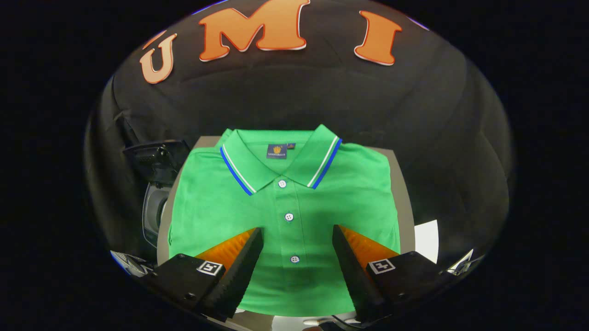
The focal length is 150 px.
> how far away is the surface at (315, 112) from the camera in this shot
24.1 in
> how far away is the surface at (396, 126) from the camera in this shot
24.9 in
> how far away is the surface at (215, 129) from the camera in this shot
26.9 in
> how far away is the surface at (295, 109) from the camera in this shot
23.5 in
